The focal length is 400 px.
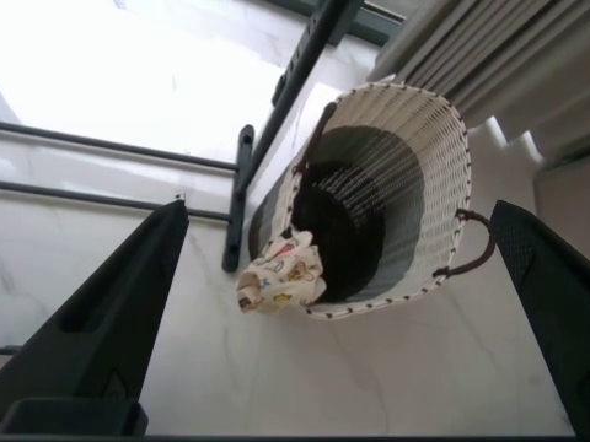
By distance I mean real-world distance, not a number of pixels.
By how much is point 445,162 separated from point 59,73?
961mm

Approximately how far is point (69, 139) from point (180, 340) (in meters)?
0.548

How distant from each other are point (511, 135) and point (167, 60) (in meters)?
1.163

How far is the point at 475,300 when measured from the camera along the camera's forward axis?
1.232 m

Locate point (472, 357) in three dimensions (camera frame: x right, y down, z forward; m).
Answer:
(0.537, 0.413, 1.177)

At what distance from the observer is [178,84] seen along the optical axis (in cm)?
110.1

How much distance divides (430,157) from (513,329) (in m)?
0.729

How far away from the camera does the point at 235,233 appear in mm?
1020

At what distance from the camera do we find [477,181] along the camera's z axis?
4.401 ft

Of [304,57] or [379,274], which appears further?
[379,274]

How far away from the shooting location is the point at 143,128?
1.040 meters

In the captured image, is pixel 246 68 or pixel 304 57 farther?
pixel 246 68

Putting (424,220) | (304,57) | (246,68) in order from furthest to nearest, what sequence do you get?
(246,68) → (424,220) → (304,57)

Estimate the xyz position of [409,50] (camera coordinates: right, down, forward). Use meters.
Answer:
(0.339, -0.501, 1.152)

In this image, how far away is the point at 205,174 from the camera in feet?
3.484

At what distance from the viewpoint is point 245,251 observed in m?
1.041

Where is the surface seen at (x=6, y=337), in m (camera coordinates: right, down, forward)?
(-0.601, 0.243, 0.839)

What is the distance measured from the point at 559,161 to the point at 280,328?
1182 mm

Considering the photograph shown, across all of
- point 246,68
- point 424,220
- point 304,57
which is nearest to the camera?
point 304,57

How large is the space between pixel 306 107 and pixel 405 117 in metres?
0.426

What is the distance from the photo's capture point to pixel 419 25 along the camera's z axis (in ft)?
3.467

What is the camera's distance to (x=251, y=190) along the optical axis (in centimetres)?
109.0
